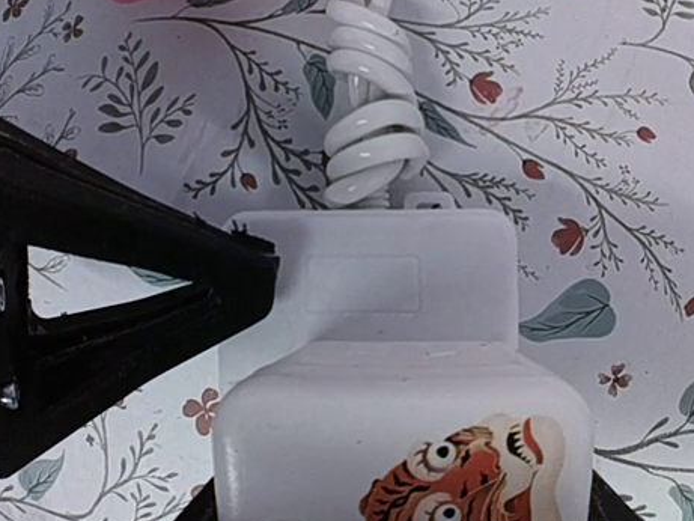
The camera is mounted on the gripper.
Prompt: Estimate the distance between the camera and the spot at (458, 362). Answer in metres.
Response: I'd estimate 0.09 metres.

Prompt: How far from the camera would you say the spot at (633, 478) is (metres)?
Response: Its depth is about 0.14 metres.

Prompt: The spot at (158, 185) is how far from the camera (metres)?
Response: I'd estimate 0.17 metres.

